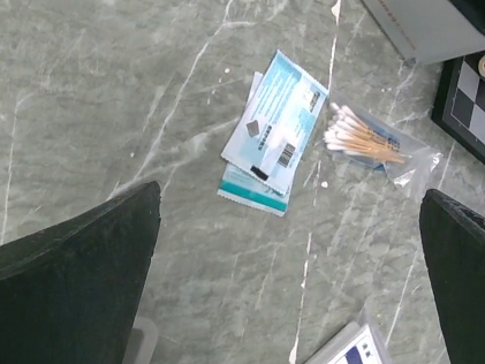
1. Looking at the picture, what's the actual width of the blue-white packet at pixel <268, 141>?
2.3 inches.
